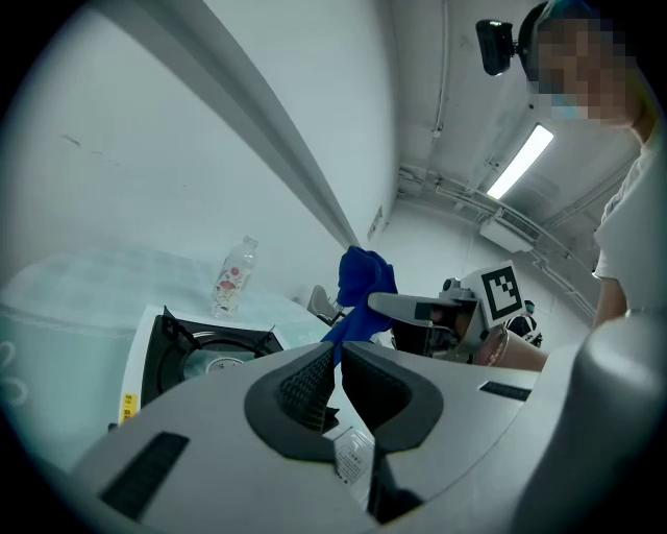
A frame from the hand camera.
Q: Need depth of the spot at pixel (413, 252) from the camera.
a) 1.96 meters
b) 4.20 meters
c) 2.87 meters
A: c) 2.87 meters
Q: Need to know if the spot at pixel (298, 267) is further from the camera than the spot at pixel (217, 176).
a) Yes
b) No
A: a) Yes
Q: What's the range from the camera to the spot at pixel (340, 126)?
a) 0.76 meters
b) 2.82 meters
c) 0.39 meters
d) 1.46 meters
A: a) 0.76 meters
Q: How far does the spot at pixel (285, 392) lie from the point of view of this shot?
a) 0.03 meters
b) 0.11 meters
c) 0.01 meters
d) 0.05 meters
A: d) 0.05 meters
Q: depth of the spot at pixel (329, 234)
a) 6.42 meters
b) 3.21 meters
c) 1.61 meters
A: c) 1.61 meters
Q: Please give distance of the spot at pixel (298, 267) from the spot at pixel (340, 126).
a) 1.72 meters
b) 2.72 meters
c) 0.69 meters
d) 1.09 meters
A: d) 1.09 meters
Q: what depth is the spot at pixel (390, 127) at
a) 2.24 meters
b) 1.35 meters
A: b) 1.35 meters
